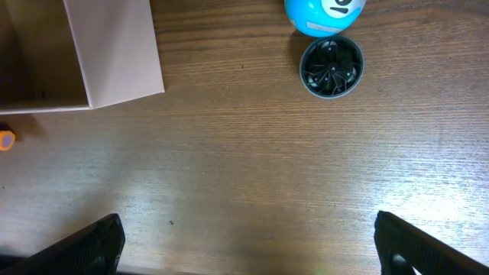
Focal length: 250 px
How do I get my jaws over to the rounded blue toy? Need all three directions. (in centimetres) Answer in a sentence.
It's 5.4 centimeters right, 7.5 centimeters up and 12.3 centimeters forward.

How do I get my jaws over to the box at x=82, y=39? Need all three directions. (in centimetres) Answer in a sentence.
It's 11.4 centimeters left, 6.2 centimeters up and 11.5 centimeters forward.

